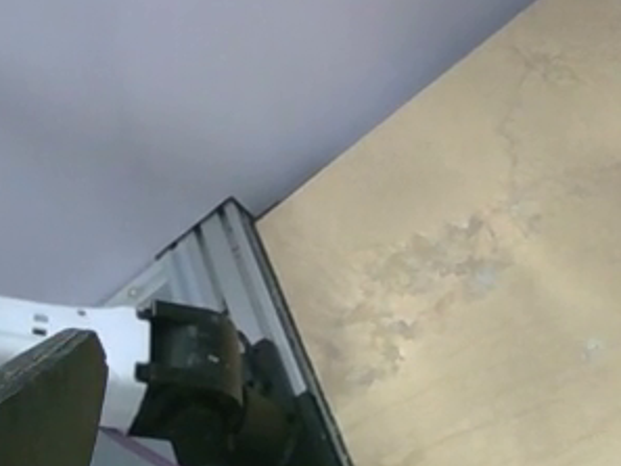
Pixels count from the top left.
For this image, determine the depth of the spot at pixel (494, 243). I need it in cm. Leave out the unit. 66.7
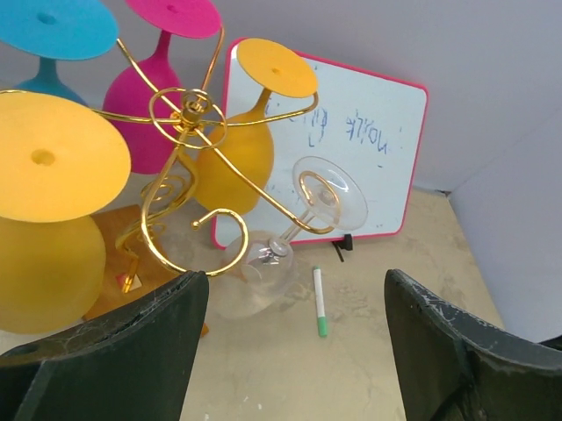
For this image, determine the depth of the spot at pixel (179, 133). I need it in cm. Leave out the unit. 27.2
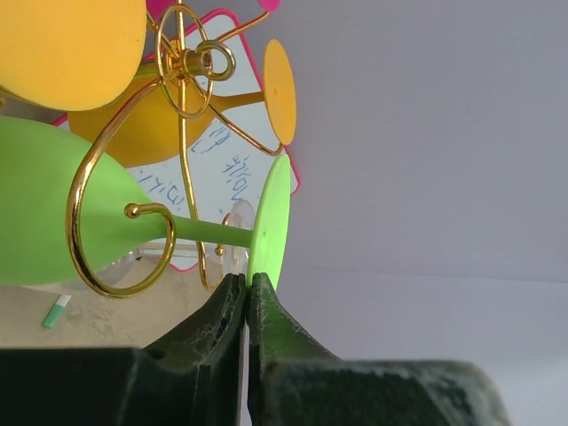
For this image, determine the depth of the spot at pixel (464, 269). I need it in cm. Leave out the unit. 94.7
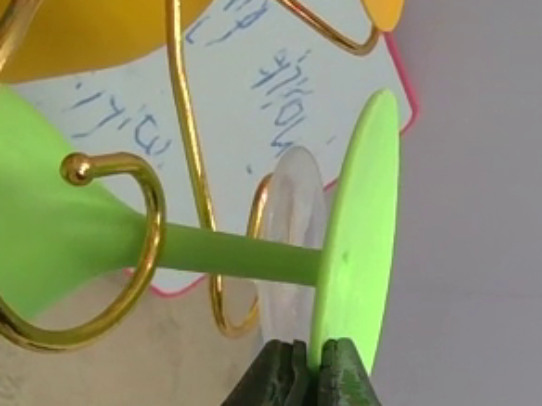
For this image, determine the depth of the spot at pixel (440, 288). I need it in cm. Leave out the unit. 104.4
